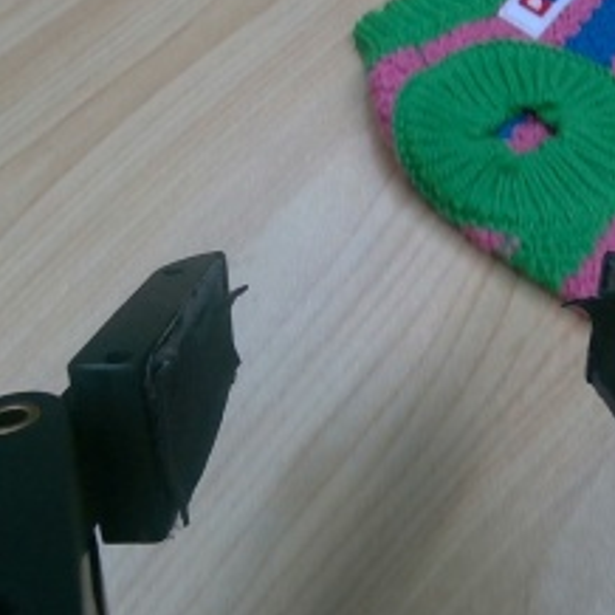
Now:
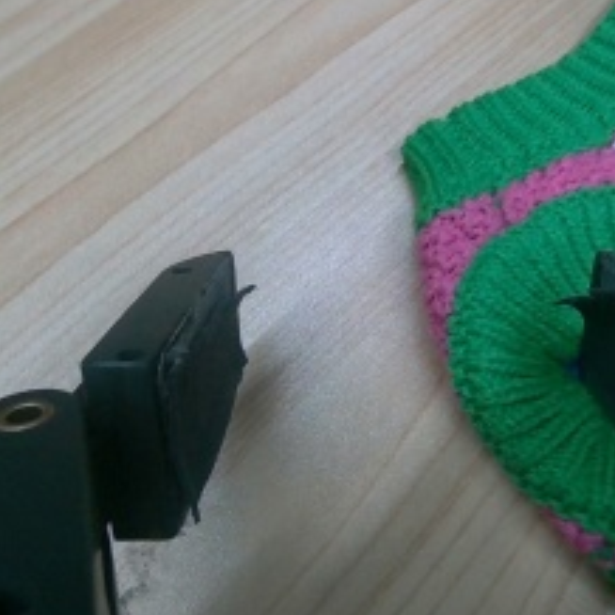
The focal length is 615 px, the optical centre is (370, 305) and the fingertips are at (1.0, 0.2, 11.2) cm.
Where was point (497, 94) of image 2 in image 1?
out of view
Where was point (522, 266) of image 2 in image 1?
[439, 88]
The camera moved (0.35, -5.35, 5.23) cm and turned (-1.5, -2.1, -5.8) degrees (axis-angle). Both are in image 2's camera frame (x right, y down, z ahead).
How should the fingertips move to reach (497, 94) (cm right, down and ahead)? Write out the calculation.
Same point in image 1: out of view, so can't triangulate
Depth ≈ 13.2 cm
Right of the camera = (x - centre x) * depth / focal length = (497 - 370) * 13.2 / 615 = 2.7 cm
Down from the camera = (y - centre y) * depth / focal length = (94 - 305) * 13.2 / 615 = -4.5 cm
Offset = (right, down, depth) - fingertips = (2.7, -4.5, 13.2) - (1.0, 0.2, 11.2) = (1.7, -4.7, 2.0) cm
Would closing now pinch that exact spot? no
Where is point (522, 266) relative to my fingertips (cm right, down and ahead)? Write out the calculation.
Same point in image 1: (439, 88)
Lens distortion: small
Without the rotation = (439, 88) rotated by (1.5, 2.1, 5.8) degrees = (485, 78)
Parallax in y = 78 - 266 = -188 px
Pixels from centre = 78 - 305 = -227 px
Depth = (focal length * move down - pixels from centre * move ahead) / parallax = (615 * (-5.35) - (-227) * 5.23) / (-188) = (-3290.25 - (-1187.21)) / (-188) = -2103.04 / (-188) = 11.2 cm
Right of the camera = (x - centre x) * depth / focal length = (522 - 370) * 11.2 / 615 = 2.8 cm
Down from the camera = (y - centre y) * depth / focal length = (266 - 305) * 11.2 / 615 = -0.7 cm
Offset = (right, down, depth) - fingertips = (2.8, -0.7, 11.2) - (1.0, 0.2, 11.2) = (1.8, -0.9, 0.0) cm
Would closing now pinch that exact spot? yes
